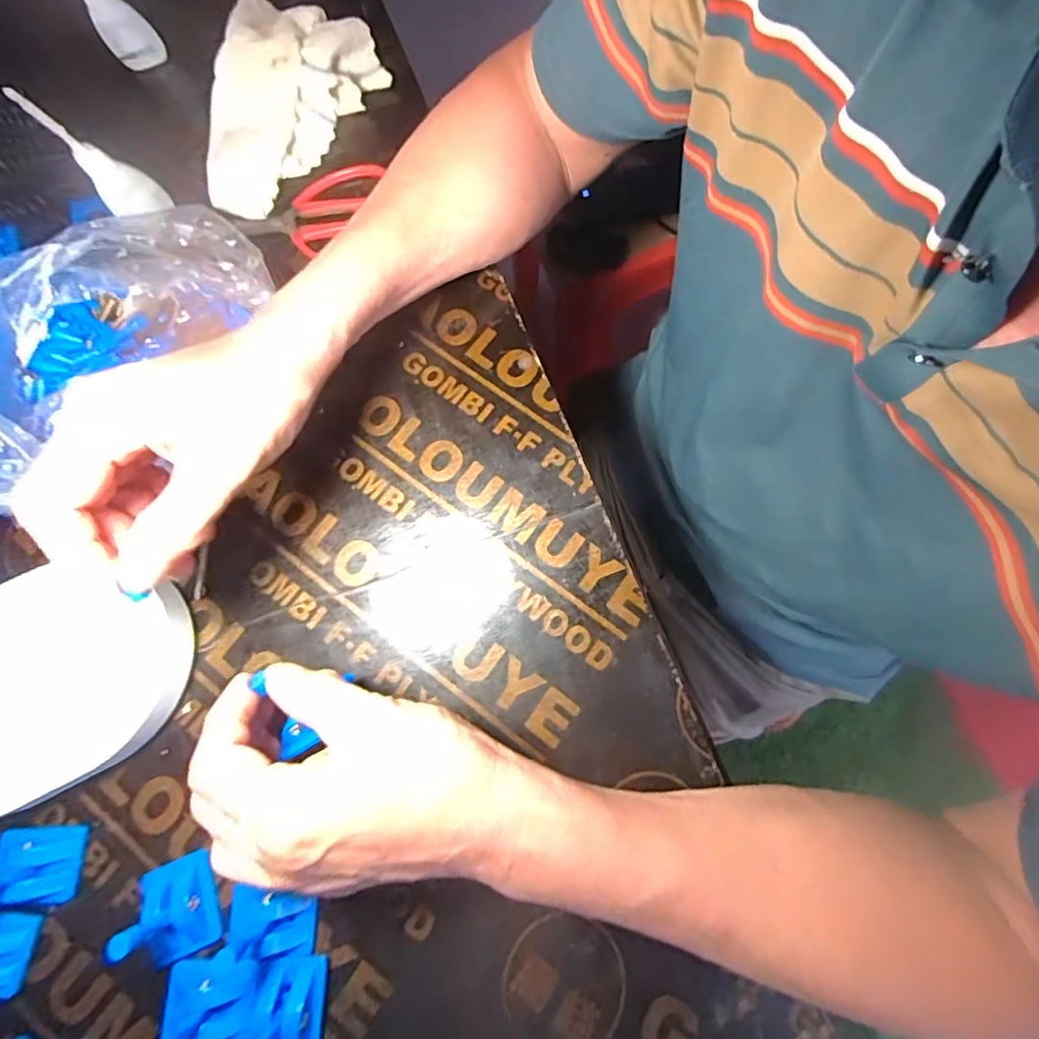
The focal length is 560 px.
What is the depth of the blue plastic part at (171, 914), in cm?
28.1
